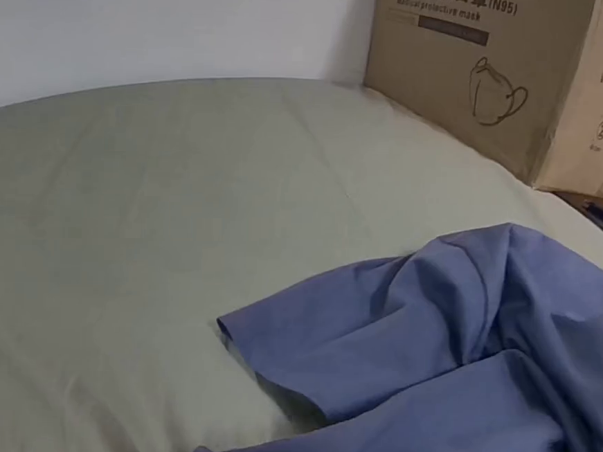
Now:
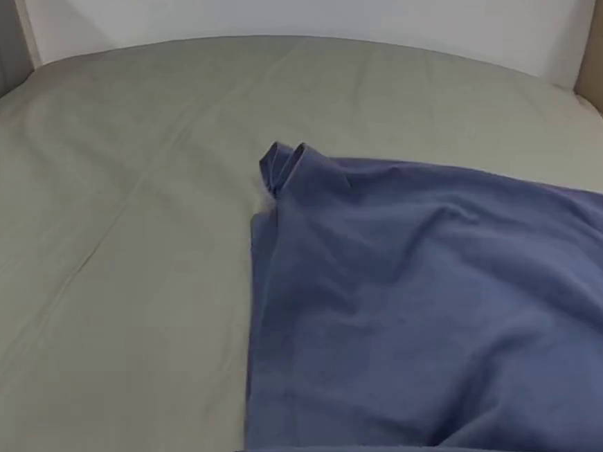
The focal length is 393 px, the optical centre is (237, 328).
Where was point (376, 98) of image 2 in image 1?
[85, 164]
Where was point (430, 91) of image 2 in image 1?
[161, 135]
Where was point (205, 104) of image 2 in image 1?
out of view
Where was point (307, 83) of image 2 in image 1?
[15, 164]
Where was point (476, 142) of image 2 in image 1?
[190, 192]
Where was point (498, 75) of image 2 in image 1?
[267, 90]
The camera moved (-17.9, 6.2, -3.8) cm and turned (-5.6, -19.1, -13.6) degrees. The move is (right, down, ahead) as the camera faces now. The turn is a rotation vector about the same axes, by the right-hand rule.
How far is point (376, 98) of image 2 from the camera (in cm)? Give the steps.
In image 1: (85, 164)
Lens distortion: too large to triangulate
Estimated depth ≈ 47.0 cm
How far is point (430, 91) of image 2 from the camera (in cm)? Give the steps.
In image 1: (161, 135)
Lens distortion: too large to triangulate
Estimated depth ≈ 50.4 cm
